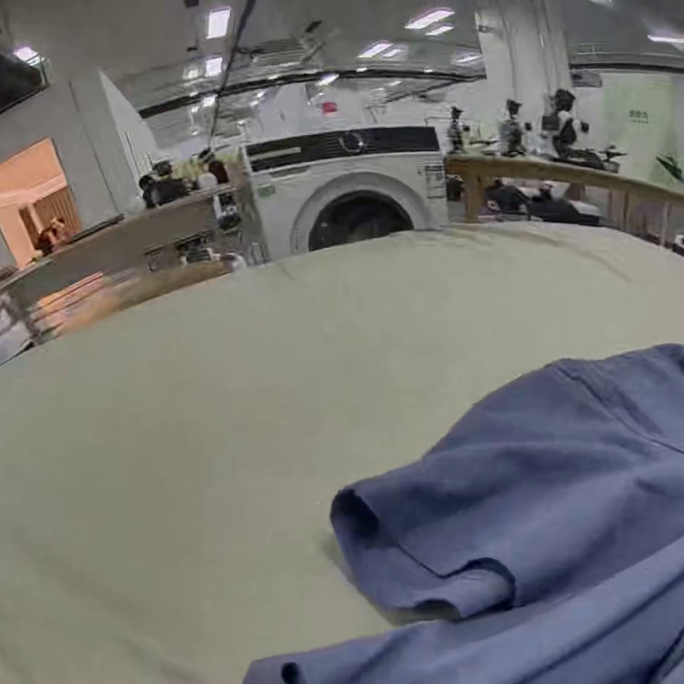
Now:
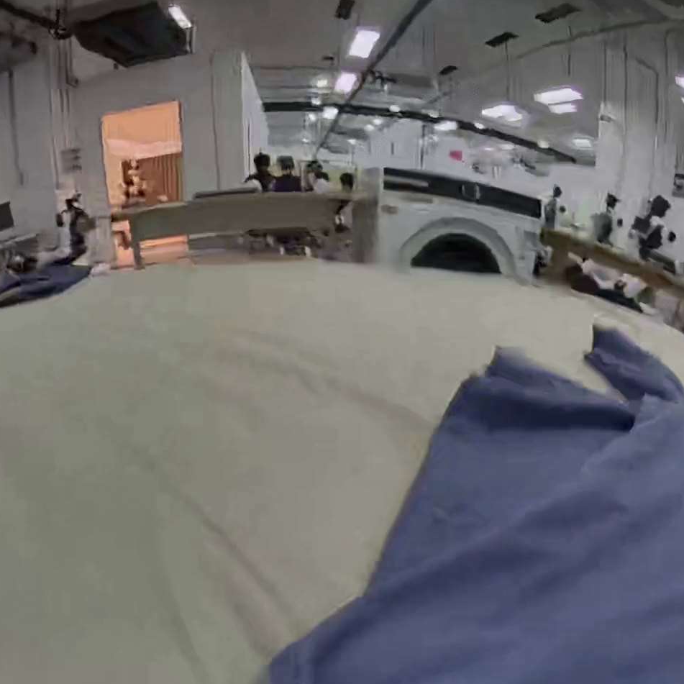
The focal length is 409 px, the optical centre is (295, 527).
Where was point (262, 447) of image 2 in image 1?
out of view
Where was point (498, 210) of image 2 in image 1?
[388, 154]
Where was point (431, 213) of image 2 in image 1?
[315, 179]
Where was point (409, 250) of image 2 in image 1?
[303, 226]
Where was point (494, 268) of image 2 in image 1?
[404, 218]
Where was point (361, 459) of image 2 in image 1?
out of view
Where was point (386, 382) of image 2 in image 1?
[191, 576]
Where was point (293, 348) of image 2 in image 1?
[92, 519]
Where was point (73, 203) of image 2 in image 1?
out of view
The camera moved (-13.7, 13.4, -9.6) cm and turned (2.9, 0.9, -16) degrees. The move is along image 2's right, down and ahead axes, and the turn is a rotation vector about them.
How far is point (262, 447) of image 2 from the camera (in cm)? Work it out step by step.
In image 1: out of view, so can't triangulate
Depth by eye ≈ 23.8 cm
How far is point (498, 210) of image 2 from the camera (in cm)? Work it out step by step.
In image 1: (388, 154)
Lens distortion: too large to triangulate
Depth by eye ≈ 96.6 cm
